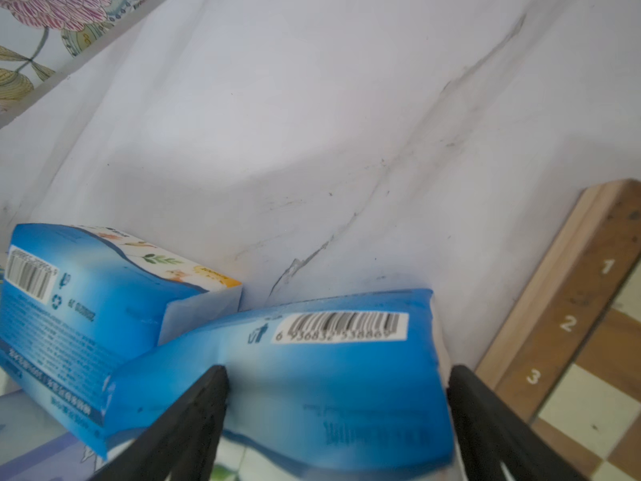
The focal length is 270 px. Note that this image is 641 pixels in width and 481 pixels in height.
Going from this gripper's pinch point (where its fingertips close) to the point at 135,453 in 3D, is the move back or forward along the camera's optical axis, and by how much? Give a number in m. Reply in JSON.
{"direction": "back", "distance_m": 0.032}

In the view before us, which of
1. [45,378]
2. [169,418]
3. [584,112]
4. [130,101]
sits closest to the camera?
[169,418]

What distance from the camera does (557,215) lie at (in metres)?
0.13

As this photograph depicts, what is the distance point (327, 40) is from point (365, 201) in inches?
3.89

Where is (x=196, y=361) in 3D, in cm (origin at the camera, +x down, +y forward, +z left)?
(4.2, 10.6, 4.6)

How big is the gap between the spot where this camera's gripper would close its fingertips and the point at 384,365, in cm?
2.7

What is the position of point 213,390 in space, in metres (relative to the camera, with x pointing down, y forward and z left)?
(0.044, 0.089, 0.034)

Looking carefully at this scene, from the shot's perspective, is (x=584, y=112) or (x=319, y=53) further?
(x=319, y=53)

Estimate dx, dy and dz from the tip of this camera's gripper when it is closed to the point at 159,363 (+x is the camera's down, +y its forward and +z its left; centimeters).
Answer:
(-0.2, 1.7, 7.1)

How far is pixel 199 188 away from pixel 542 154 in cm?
21.9

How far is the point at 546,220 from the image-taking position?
0.13 metres

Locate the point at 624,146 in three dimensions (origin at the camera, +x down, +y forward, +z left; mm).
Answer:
(-41, 117, -145)

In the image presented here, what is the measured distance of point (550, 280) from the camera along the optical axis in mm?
116

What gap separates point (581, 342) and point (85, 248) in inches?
10.27

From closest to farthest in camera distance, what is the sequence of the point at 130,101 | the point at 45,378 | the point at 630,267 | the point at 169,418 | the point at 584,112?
1. the point at 169,418
2. the point at 630,267
3. the point at 584,112
4. the point at 45,378
5. the point at 130,101

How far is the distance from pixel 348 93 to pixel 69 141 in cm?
26.7

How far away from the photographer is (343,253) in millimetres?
170

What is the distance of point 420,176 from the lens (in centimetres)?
15.1

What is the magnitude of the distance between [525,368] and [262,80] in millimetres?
212

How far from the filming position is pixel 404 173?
0.15m

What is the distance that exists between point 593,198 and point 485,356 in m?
0.09

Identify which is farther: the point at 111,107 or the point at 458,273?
the point at 111,107

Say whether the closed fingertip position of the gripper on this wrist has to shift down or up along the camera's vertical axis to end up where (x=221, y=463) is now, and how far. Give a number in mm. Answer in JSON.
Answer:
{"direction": "down", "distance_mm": 20}

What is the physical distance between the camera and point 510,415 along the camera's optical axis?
6.9 centimetres

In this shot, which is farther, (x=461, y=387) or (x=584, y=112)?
(x=584, y=112)

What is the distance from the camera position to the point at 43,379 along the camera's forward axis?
6.49 inches

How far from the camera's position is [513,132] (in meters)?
0.13
